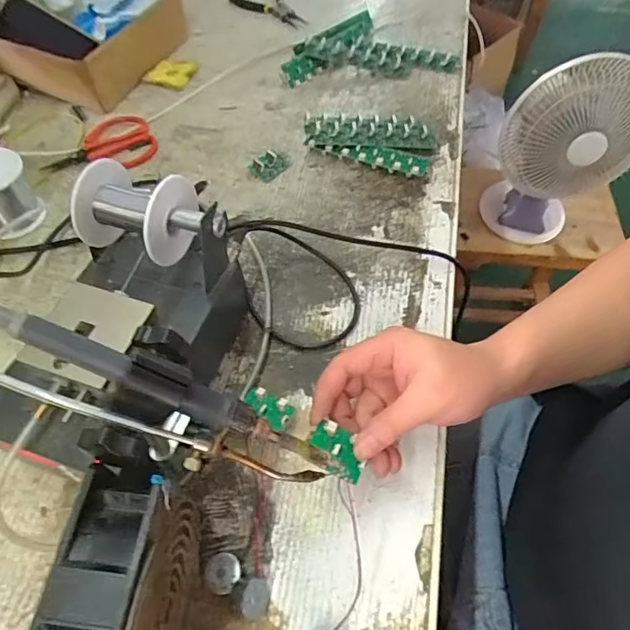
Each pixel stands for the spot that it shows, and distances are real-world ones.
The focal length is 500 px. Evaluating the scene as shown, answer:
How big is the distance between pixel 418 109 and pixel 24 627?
0.593 m

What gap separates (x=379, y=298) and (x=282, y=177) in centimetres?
18.2

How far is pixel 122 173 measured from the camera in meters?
0.373

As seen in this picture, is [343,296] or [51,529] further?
[343,296]

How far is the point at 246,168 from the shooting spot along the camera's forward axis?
21.26 inches

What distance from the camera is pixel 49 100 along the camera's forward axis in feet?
2.009

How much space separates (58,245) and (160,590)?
354mm

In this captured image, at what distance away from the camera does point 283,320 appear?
1.448 feet

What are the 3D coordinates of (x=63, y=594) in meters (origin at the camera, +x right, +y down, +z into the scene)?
(-0.112, 0.124, 0.223)

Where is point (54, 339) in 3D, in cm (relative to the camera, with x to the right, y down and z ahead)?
(-12.0, 1.1, 23.1)

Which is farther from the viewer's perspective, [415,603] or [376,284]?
[376,284]

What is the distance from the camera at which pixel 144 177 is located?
0.543m

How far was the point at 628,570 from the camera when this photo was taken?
32.6 cm

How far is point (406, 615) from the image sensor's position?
31.8cm

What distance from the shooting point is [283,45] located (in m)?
0.653

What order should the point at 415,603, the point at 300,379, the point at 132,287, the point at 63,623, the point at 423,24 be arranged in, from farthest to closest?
the point at 423,24 → the point at 300,379 → the point at 132,287 → the point at 415,603 → the point at 63,623

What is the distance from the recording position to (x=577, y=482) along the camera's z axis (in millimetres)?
383

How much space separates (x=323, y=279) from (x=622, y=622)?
0.332 m

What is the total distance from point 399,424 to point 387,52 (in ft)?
1.655

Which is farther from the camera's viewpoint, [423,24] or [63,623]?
[423,24]

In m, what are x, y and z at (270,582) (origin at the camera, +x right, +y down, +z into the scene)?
(-0.029, 0.176, 0.330)

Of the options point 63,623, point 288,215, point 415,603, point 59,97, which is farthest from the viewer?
point 59,97

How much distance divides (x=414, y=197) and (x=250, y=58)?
0.297 metres
